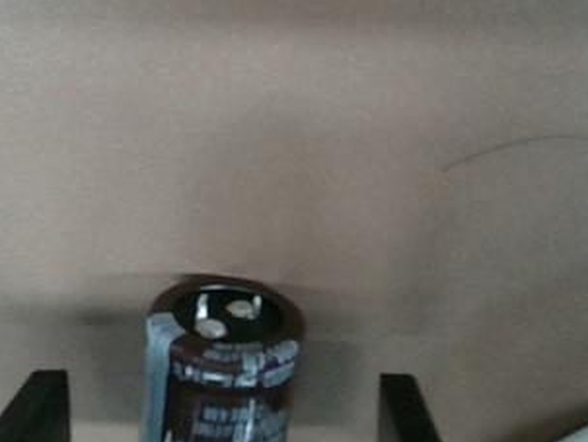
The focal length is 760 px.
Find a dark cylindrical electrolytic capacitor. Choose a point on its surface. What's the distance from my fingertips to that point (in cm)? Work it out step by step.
Where the fingertips would meet: at (221, 431), depth ≈ 16.4 cm
Dark cylindrical electrolytic capacitor: at (220, 333), depth ≈ 14.0 cm
Ahead = object depth - fingertip depth = 14.0 - 16.4 = -2.4 cm
Right of the fingertips ≈ 0.1 cm
Down from the fingertips ≈ -2.8 cm
Distance = sqrt(ahead^2 + right^2 + down^2) = sqrt((-2.4)^2 + 0.1^2 + (-2.8)^2) = 3.7 cm
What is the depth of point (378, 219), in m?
0.15
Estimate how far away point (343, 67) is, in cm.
14.4
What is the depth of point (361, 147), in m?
0.15
